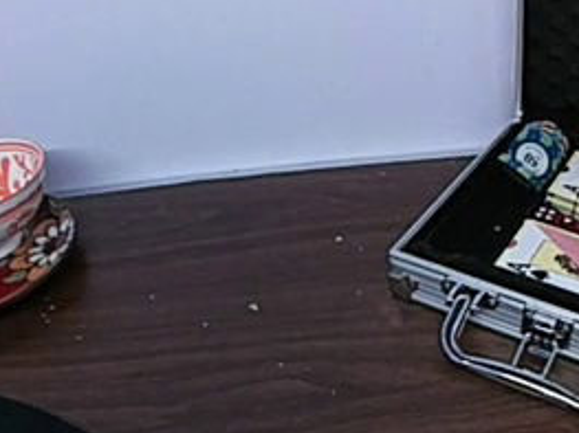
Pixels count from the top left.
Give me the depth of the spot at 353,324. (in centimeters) Looks like 44.0 cm.
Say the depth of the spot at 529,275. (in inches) Close to 16.6 in.
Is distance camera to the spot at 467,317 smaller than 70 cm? Yes
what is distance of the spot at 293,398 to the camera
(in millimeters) 395 mm, roughly.
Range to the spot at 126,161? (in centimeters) It's roughly 61.6 cm from the lens.
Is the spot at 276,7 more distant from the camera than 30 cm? Yes
